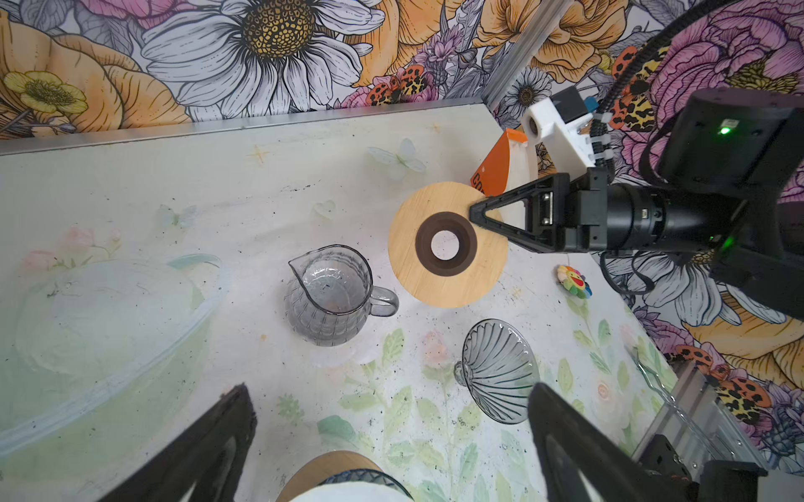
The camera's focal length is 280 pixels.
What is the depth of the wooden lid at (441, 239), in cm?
27.8
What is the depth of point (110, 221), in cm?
34.4
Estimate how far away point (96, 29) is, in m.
0.318
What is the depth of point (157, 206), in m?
0.369
